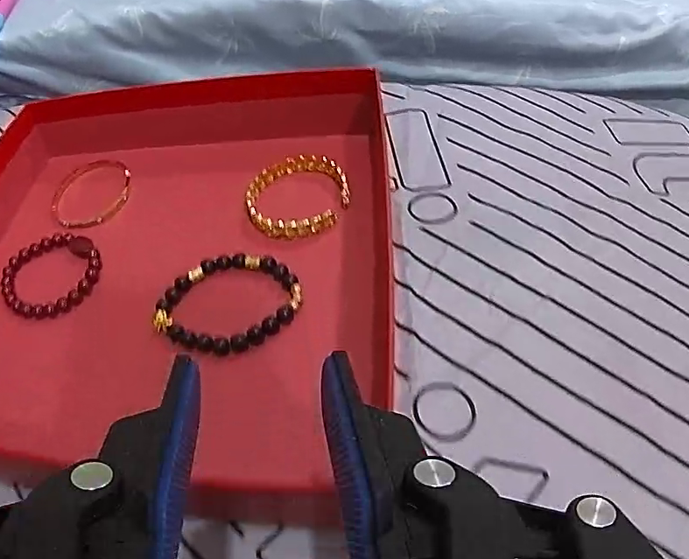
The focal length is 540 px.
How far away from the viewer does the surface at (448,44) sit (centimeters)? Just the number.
41.7
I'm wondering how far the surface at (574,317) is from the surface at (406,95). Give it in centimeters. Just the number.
19.5
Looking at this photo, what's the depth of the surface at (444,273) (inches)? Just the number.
10.2
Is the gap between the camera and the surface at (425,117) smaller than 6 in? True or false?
false
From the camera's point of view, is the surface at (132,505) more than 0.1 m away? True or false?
false
